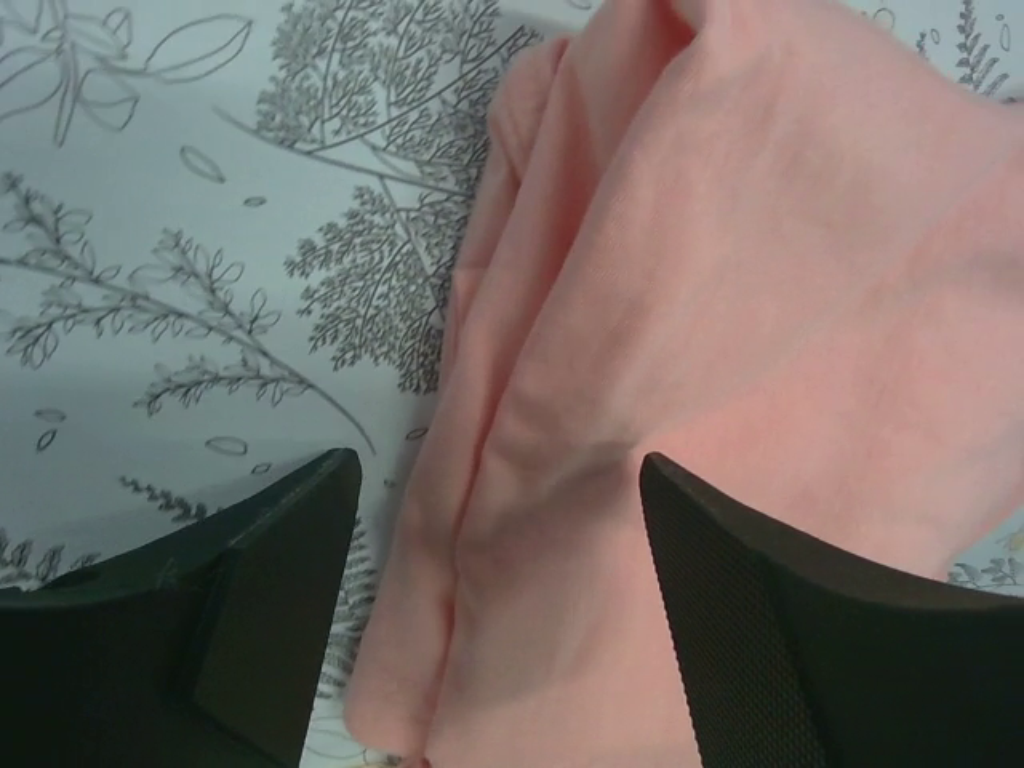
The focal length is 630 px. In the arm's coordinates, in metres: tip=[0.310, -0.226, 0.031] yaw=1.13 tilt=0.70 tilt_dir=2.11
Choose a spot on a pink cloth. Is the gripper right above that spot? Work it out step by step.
Pink cloth: pixel (741, 264)
Going straight down, the gripper lands at: (493, 465)
Offset right in the picture ≈ 0.040 m
Offset up in the picture ≈ 0.049 m
Picture right, in the arm's axes = (cos(yaw), sin(yaw)) = (cos(1.13), sin(1.13)) = (0.427, 0.904)
Picture up, in the arm's axes = (-sin(yaw), cos(yaw)) = (-0.904, 0.427)
Move = offset right * picture right + offset up * picture up = 0.040 * (0.427, 0.904) + 0.049 * (-0.904, 0.427) = (-0.027, 0.057) m
Target = tip + move = (0.310, -0.226) + (-0.027, 0.057) = (0.283, -0.169) m
Distance to move = sqrt((-0.027)^2 + 0.057^2) = 0.063 m
Lined up (within 0.02 m)? 0.063 >= 0.02, so no
